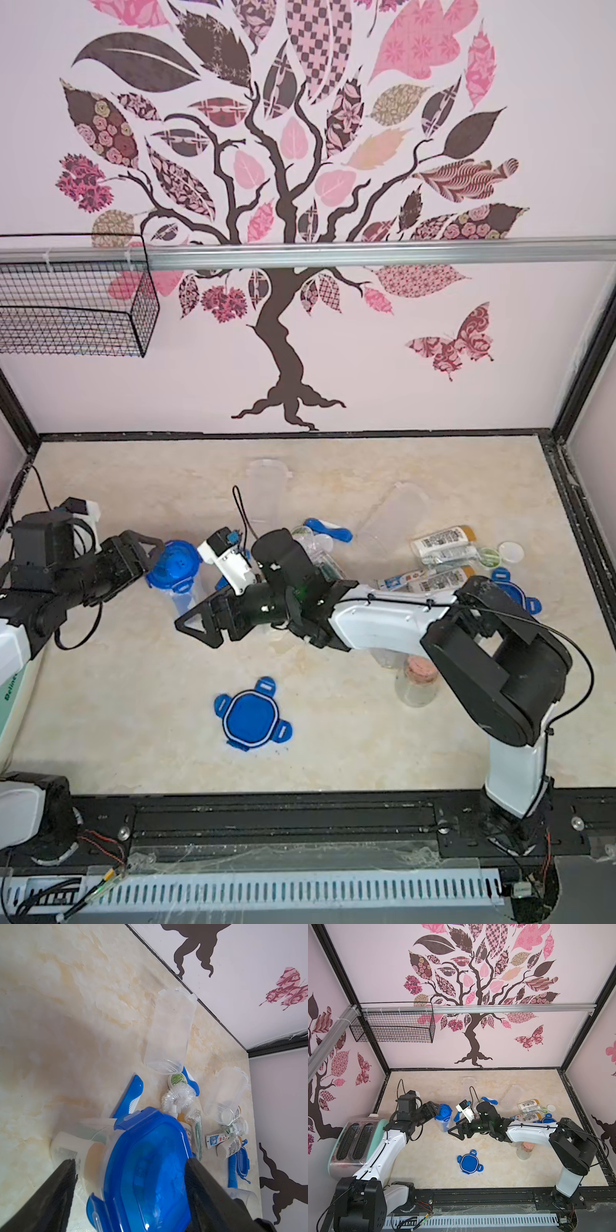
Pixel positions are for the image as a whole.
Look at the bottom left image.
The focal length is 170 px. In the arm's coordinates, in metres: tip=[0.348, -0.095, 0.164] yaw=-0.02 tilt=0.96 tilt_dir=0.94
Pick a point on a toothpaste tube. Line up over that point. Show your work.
Toothpaste tube: pixel (217, 1138)
Going straight down, the gripper lands at: (120, 1166)
Gap right in the image ≈ 0.413 m
Gap up in the image ≈ -0.018 m, after correcting for the viewing angle (in raw pixels, the point is above the landing spot)
Image right, in the arm's axes = (cos(yaw), sin(yaw)) = (cos(-0.02), sin(-0.02)) = (1.000, -0.020)
Image up, in the arm's axes = (-sin(yaw), cos(yaw)) = (0.020, 1.000)
Move = gap right * image right + gap up * image up = 0.413 * (1.000, -0.020) + (-0.018) * (0.020, 1.000) = (0.413, -0.026) m
Target = tip + move = (0.348, -0.095) + (0.413, -0.026) = (0.761, -0.121) m
Distance to move = sqrt(0.413^2 + (-0.026)^2) = 0.414 m
Lined up before the move (within 0.02 m)? 0.414 >= 0.02, so no
